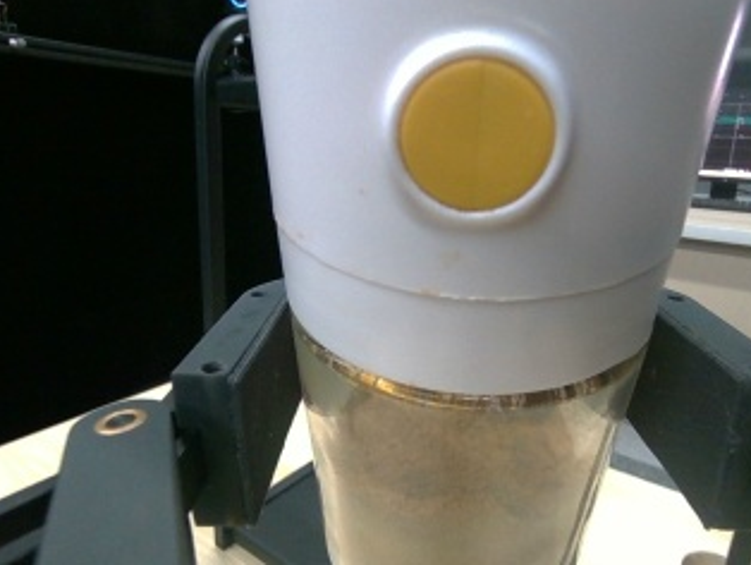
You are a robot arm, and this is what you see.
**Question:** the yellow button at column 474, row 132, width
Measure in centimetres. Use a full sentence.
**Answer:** For the yellow button at column 474, row 132, the width is 1.5 centimetres.

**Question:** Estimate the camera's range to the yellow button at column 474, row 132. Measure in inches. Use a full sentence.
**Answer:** From where the picture was taken, the yellow button at column 474, row 132 is about 1.9 inches away.

